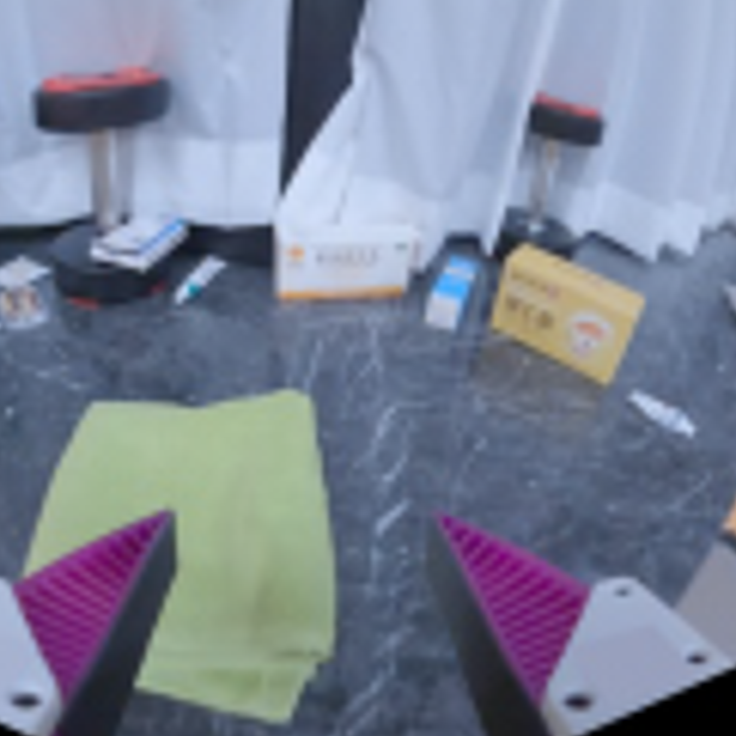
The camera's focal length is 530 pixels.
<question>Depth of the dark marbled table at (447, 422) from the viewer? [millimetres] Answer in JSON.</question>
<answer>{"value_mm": 509}</answer>
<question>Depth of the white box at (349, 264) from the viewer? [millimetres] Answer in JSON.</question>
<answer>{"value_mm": 648}</answer>
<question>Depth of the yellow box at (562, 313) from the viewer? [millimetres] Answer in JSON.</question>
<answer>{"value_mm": 587}</answer>
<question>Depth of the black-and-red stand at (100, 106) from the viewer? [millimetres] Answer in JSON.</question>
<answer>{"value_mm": 450}</answer>
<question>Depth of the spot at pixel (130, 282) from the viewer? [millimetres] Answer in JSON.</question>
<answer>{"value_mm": 575}</answer>
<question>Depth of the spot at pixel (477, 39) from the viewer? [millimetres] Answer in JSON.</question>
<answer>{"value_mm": 532}</answer>
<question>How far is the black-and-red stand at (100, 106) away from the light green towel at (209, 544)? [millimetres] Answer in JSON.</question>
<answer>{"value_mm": 438}</answer>
